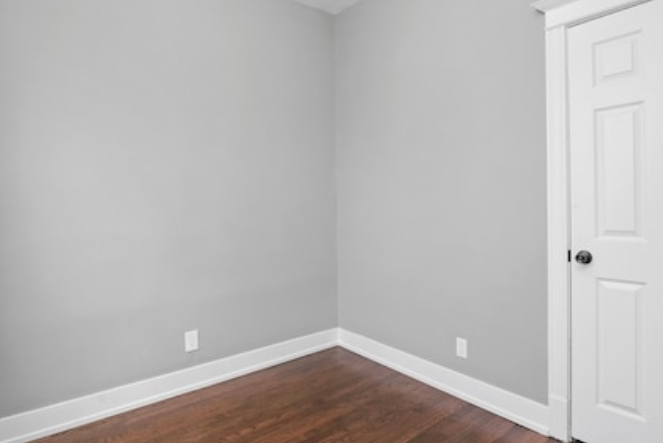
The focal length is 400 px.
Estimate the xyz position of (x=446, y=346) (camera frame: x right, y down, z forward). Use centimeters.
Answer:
(78, 83, 268)

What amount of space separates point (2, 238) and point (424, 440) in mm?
2460

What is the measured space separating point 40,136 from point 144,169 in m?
0.55

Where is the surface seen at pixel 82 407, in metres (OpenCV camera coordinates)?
(-1.43, 1.07, 2.37)

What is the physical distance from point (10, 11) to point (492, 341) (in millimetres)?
3258

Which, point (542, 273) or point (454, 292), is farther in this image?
point (454, 292)

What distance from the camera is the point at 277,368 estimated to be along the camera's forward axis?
10.2 ft

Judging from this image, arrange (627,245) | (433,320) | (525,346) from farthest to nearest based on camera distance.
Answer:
(433,320) → (525,346) → (627,245)

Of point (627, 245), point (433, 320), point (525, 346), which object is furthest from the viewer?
point (433, 320)

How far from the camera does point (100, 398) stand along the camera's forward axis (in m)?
2.43

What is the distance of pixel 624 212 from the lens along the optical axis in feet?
6.09

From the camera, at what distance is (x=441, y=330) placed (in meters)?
2.71

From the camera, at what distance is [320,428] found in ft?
7.46

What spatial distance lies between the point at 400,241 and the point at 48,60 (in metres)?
2.47

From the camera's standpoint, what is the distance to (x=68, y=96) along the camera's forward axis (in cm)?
229

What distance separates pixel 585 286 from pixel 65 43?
123 inches

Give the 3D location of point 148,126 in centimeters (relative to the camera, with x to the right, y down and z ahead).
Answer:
(-116, -61, 256)

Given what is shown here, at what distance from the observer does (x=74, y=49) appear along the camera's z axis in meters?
2.31

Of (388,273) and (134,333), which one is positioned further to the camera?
(388,273)

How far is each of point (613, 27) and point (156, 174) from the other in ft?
8.76

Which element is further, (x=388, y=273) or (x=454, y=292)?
(x=388, y=273)

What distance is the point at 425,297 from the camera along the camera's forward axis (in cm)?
282

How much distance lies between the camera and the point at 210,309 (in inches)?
113
